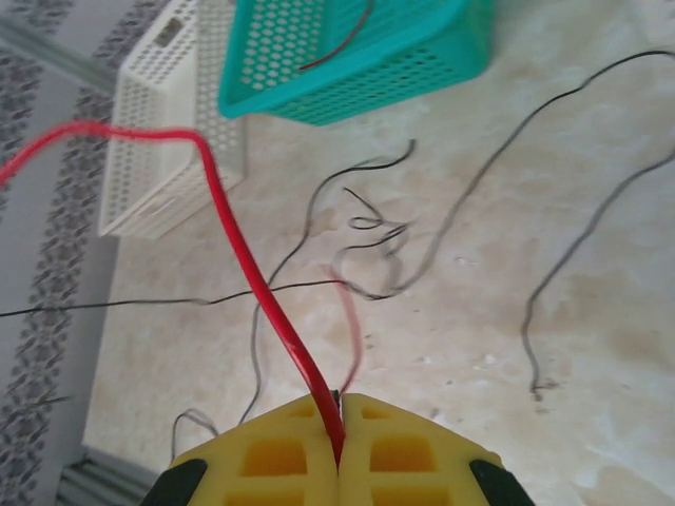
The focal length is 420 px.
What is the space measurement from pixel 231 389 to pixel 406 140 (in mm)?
317

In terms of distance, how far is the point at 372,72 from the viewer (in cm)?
31.3

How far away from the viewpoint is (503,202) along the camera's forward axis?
0.30 metres

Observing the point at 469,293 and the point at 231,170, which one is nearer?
the point at 469,293

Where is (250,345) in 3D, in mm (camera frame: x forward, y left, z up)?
(448, 94, -95)

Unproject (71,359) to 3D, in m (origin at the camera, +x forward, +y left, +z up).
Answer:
(0.731, 0.474, -0.183)

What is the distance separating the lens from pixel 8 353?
667 mm

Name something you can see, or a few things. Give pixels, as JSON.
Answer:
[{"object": "red cable", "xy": [248, 263]}]

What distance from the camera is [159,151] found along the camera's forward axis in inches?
28.40

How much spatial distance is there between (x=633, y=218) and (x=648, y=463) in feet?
0.44

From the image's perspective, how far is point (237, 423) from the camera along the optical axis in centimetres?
43.3

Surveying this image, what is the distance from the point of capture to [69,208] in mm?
766

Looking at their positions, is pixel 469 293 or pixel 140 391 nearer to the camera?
pixel 469 293

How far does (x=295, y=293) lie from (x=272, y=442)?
0.35 meters

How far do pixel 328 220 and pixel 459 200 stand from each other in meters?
0.14

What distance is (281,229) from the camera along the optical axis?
0.46m

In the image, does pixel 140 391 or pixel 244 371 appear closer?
pixel 244 371

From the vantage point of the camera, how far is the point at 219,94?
15.66 inches
